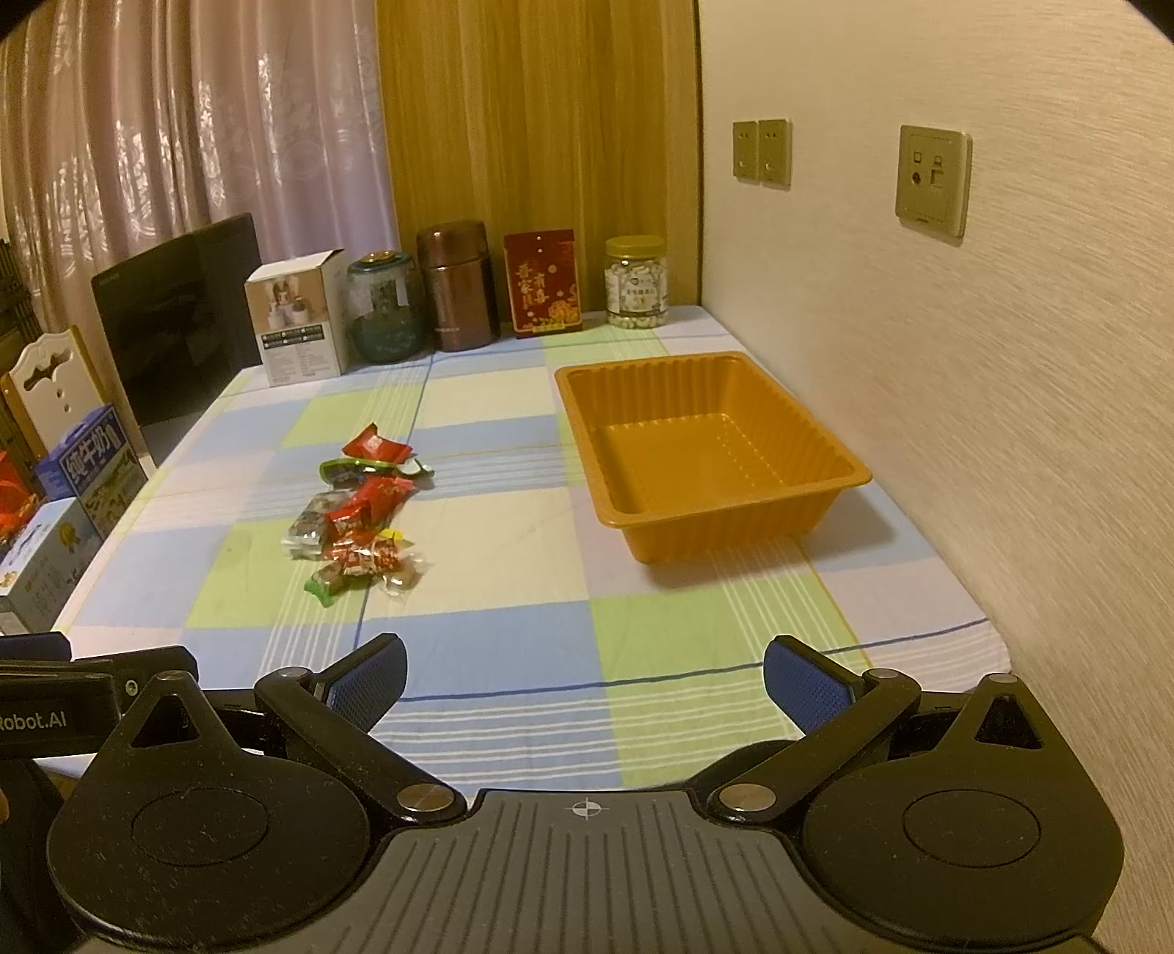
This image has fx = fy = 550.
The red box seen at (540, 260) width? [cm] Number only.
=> 10.2
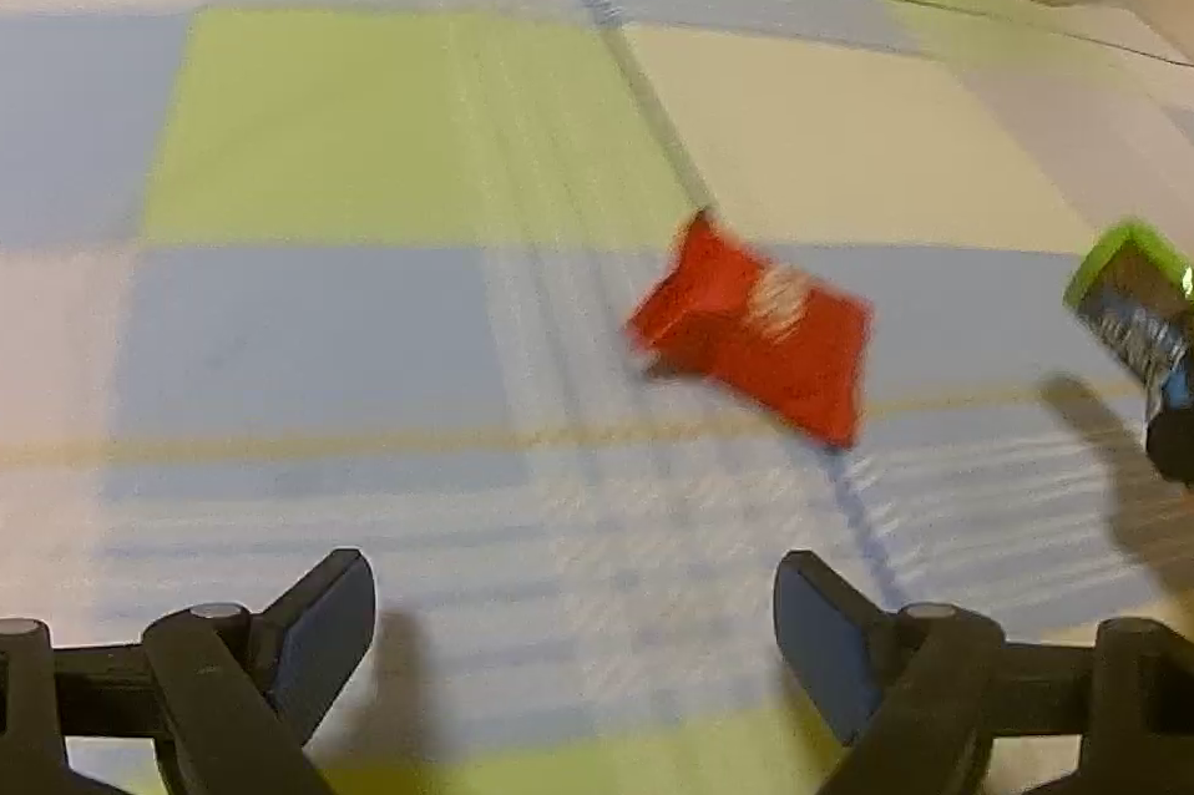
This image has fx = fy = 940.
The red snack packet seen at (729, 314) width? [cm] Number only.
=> 3.6
